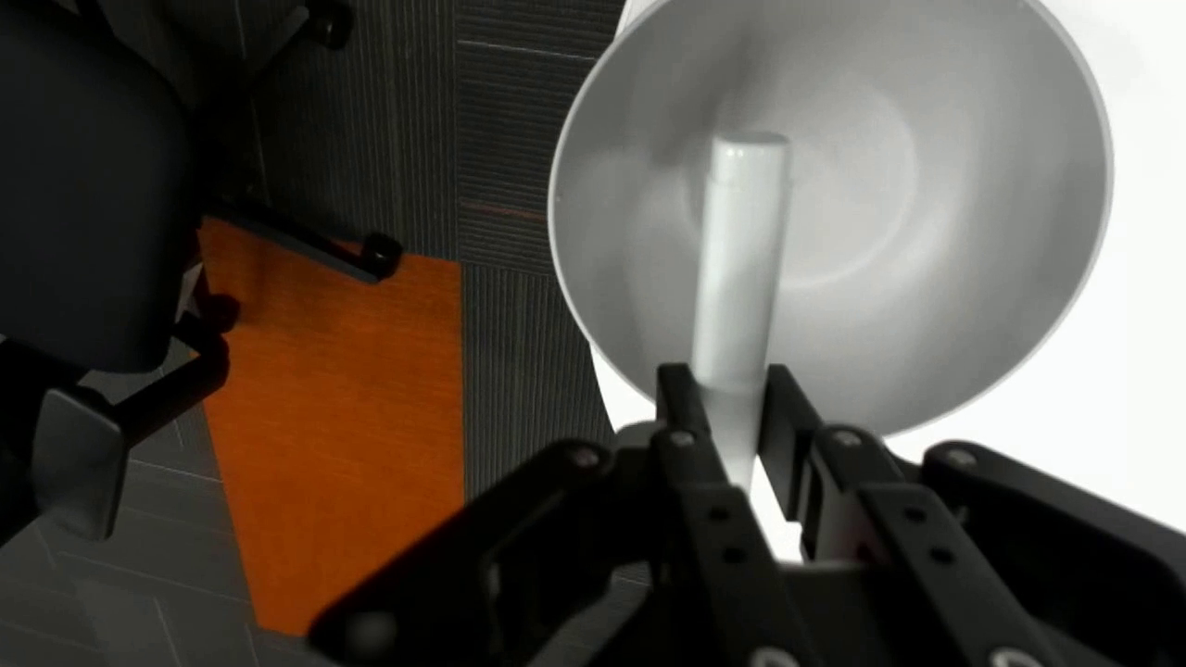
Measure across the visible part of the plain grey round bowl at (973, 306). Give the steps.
Real size ≈ 16.7 cm
Opposite edges: (549, 217), (1106, 217)
Size in the image = 1106 - 549 = 557 px
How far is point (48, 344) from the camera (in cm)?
83.3
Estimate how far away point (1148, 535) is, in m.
0.099
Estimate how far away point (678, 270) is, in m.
0.281
